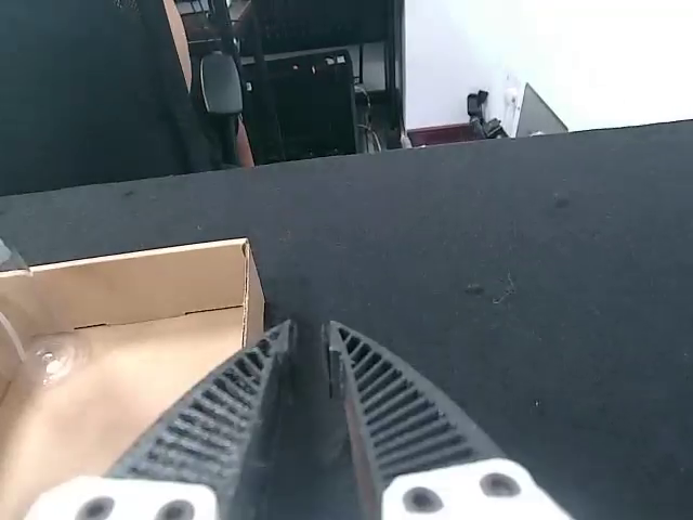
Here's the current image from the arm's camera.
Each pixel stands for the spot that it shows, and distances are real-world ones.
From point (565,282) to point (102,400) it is 259 mm.
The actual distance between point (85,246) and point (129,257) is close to 116 mm.
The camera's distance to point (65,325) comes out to 280 mm.
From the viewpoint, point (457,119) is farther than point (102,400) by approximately 1226 mm.
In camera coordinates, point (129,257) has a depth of 261 mm.
